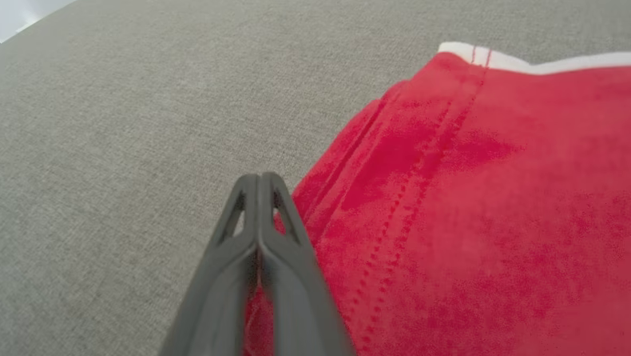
Need depth of the surface at (245, 16) from the camera. Roughly is fine. Answer in a sentence. Seen from the camera, the surface at (245, 16) lies at a depth of 30 centimeters.
So how far away from us is the surface at (219, 166) in this picture? Roughly is fine. Answer in a sentence. The distance between the camera and the surface at (219, 166) comes out to 18 centimeters.
I want the depth gap: how far behind the surface at (294, 126) is the surface at (488, 8)? Roughly is fine. Answer in a sentence. The range offset of the surface at (488, 8) beyond the surface at (294, 126) is 5 centimeters.
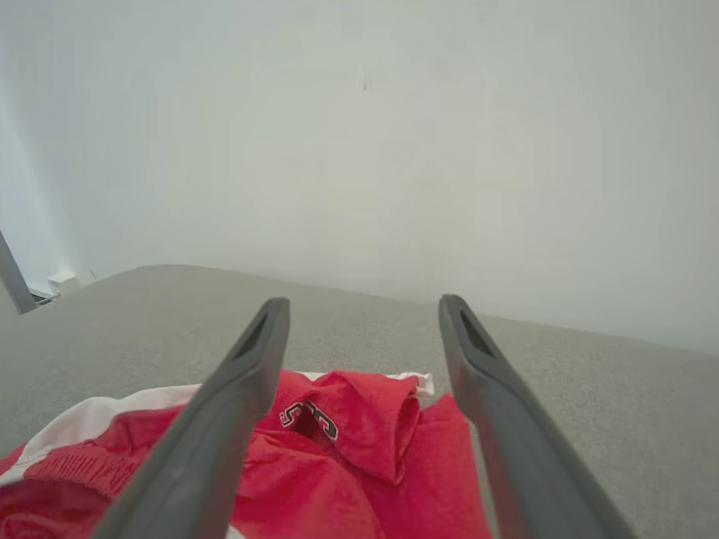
Need depth of the surface at (206, 286) from the camera. Roughly is fine. Answer in a sentence. Seen from the camera, the surface at (206, 286) lies at a depth of 55 centimeters.
So how far away from us is the surface at (372, 163) in this picture? Roughly is fine. Answer in a sentence. The distance between the camera and the surface at (372, 163) comes out to 58 centimeters.
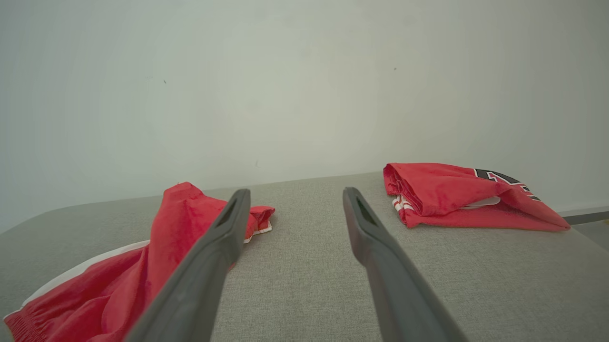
Need depth of the surface at (241, 209) from the camera. Roughly is fine. Answer in a sentence. Seen from the camera, the surface at (241, 209) lies at a depth of 10 centimeters.
So how far away from us is the surface at (544, 246) in this picture? Roughly is fine. Answer in a sentence. The distance between the camera and the surface at (544, 246) comes out to 26 centimeters.
